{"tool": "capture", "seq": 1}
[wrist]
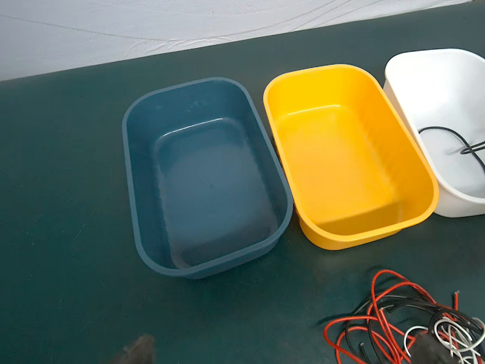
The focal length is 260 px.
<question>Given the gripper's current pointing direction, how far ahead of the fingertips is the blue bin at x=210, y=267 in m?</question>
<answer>0.134</answer>
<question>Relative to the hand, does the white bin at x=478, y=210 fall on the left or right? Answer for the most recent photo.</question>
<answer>right</answer>
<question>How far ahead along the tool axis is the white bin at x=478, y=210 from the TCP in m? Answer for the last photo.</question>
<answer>0.215</answer>
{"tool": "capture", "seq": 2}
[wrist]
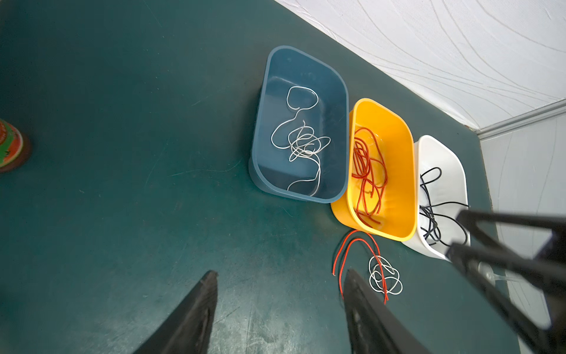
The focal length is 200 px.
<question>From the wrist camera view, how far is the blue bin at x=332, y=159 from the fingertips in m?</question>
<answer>0.295</answer>
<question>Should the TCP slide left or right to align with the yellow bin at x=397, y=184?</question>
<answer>right</answer>
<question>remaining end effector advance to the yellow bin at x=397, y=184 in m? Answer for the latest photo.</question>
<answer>0.298</answer>
